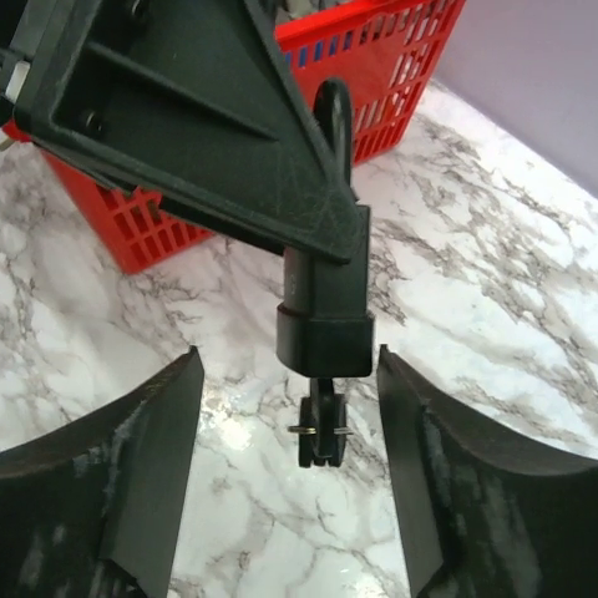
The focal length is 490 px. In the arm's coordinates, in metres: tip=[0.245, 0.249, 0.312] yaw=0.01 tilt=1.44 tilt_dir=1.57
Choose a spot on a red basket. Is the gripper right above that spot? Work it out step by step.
Red basket: pixel (378, 44)
Spot straight below the gripper: (288, 366)
Offset right in the picture ≈ 0.081 m
Offset up in the picture ≈ 0.365 m
Picture right, in the arm's axes = (cos(yaw), sin(yaw)) = (cos(0.01), sin(0.01)) = (1.000, 0.010)
Picture up, in the arm's axes = (-sin(yaw), cos(yaw)) = (-0.010, 1.000)
Move = offset right × picture right + offset up × picture up = 0.081 × (1.000, 0.010) + 0.365 × (-0.010, 1.000) = (0.077, 0.366) m
Goal = tip + move = (0.245, 0.249) + (0.077, 0.366) = (0.322, 0.615) m
Distance to move = √(0.077² + 0.366²) = 0.374 m
Lined up (within 0.02 m)? 0.374 ≥ 0.02, so no
